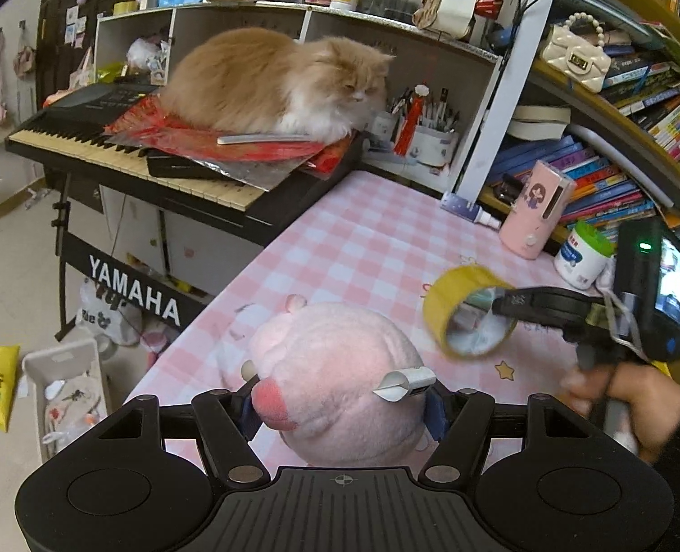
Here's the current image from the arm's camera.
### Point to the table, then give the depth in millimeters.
column 367, row 250, 425 millimetres

